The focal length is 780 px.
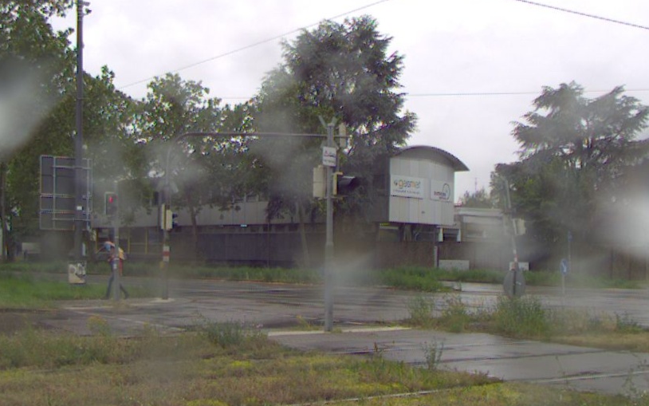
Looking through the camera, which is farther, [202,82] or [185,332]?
[202,82]

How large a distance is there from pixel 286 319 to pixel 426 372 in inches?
249

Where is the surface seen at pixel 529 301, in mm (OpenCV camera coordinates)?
(3922, 1864, 15746)

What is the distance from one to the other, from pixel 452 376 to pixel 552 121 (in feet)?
238

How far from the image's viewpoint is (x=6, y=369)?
27.8ft

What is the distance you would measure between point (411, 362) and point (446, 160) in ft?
190

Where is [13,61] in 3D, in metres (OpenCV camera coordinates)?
(-11.87, -5.21, 29.04)

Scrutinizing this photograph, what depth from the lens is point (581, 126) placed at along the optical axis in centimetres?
7936

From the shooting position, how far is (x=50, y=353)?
31.6 feet

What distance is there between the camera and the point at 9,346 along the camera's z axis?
9.66 metres

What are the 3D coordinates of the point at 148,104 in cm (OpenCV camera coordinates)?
(-1303, -697, 5717)

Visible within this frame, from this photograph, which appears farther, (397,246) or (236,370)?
(397,246)

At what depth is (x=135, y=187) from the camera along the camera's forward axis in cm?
6621

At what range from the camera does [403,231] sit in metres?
64.8

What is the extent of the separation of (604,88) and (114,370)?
8207cm

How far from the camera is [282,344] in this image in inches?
449

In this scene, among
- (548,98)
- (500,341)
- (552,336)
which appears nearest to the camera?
(500,341)

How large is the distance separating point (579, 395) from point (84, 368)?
17.2ft

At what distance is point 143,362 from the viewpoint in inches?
360

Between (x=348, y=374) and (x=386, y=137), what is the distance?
48918 millimetres

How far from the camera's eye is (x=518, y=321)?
15180 millimetres

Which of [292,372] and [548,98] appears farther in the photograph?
[548,98]

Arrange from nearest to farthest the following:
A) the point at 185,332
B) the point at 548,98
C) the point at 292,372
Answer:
the point at 292,372 < the point at 185,332 < the point at 548,98
